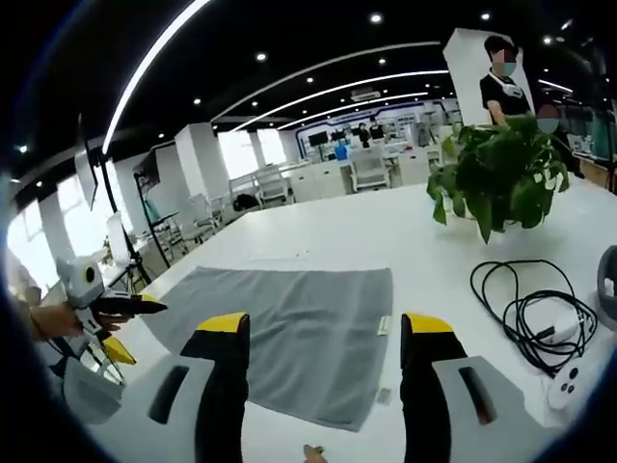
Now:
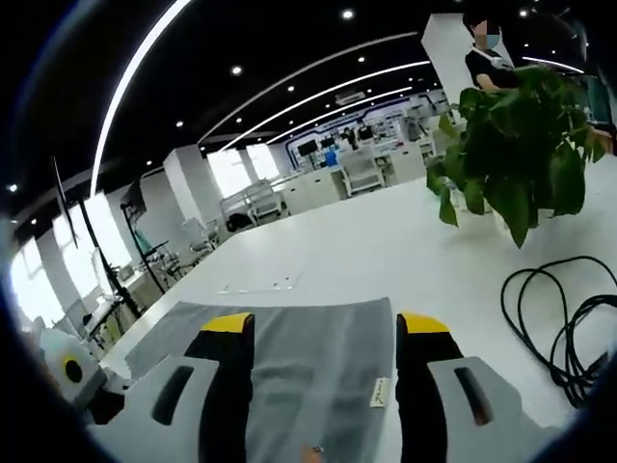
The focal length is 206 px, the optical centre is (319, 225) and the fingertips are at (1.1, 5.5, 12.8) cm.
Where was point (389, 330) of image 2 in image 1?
[390, 288]
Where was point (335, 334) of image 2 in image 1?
[351, 289]
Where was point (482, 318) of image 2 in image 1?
[454, 289]
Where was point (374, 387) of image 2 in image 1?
[380, 322]
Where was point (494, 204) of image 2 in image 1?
[472, 212]
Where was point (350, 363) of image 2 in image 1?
[362, 308]
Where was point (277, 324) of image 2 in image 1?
[303, 282]
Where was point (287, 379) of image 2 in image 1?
[315, 319]
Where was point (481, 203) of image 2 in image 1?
[463, 210]
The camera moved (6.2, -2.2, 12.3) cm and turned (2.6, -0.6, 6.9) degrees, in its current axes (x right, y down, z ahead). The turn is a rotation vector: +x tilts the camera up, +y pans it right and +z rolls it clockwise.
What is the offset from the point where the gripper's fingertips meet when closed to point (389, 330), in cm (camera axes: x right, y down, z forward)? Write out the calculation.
Match in image 1: (390, 288)
Lens distortion: too large to triangulate
Depth by eye ≈ 24.7 cm
Right of the camera ≈ 9.7 cm
Down from the camera ≈ 14.6 cm
Offset = (right, down, depth) − fingertips = (9.7, 14.6, 24.7) − (1.1, 5.5, 12.8) = (8.6, 9.1, 11.9) cm
Is that point where the fingertips would close? no
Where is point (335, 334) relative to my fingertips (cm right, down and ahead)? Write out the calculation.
Match in image 1: (351, 289)
Lens distortion: too large to triangulate
Depth by eye ≈ 27.9 cm
Right of the camera ≈ 2.3 cm
Down from the camera ≈ 16.5 cm
Offset = (right, down, depth) − fingertips = (2.3, 16.5, 27.9) − (1.1, 5.5, 12.8) = (1.2, 11.0, 15.1) cm
Is that point where the fingertips would close? no
